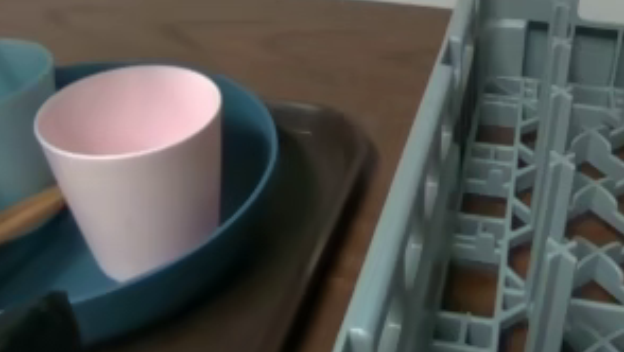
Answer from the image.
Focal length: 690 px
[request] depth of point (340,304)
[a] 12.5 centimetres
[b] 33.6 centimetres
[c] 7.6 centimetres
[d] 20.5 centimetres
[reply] b
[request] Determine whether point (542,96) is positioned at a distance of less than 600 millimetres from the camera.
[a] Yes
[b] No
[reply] a
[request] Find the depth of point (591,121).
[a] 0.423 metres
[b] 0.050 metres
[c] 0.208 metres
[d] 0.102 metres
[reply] a
